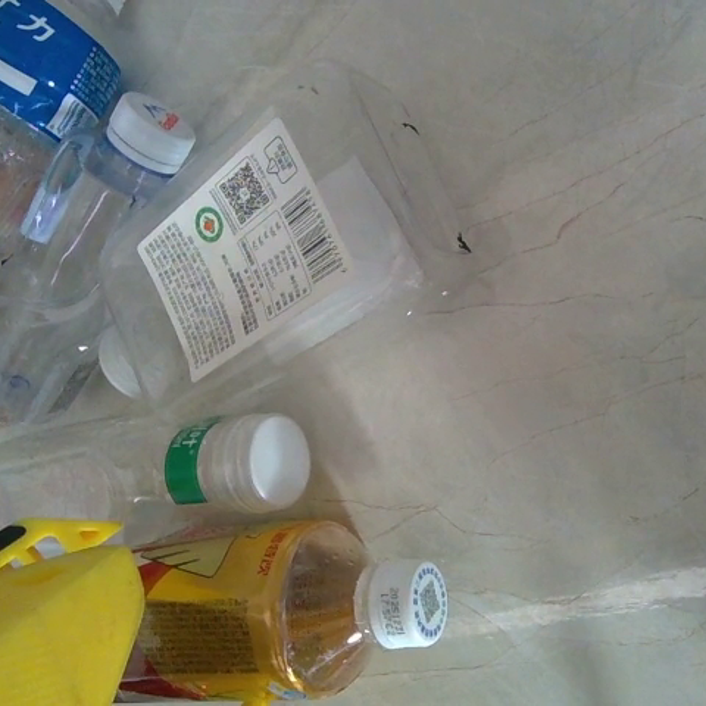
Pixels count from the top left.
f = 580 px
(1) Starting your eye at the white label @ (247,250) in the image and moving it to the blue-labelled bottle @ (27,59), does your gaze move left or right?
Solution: left
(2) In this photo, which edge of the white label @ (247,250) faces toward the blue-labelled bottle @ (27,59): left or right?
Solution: left
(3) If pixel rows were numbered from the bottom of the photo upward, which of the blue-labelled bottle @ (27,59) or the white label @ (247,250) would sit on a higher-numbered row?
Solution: the blue-labelled bottle
